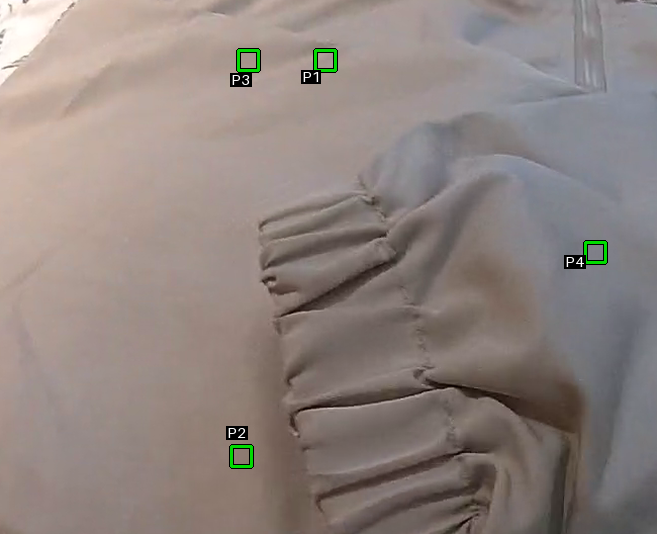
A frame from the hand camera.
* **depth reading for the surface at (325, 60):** 281 millimetres
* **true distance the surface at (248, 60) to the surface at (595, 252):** 218 millimetres
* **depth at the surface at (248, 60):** 296 millimetres
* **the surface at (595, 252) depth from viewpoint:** 130 millimetres
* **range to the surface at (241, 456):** 148 millimetres
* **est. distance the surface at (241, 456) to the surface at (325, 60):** 197 millimetres
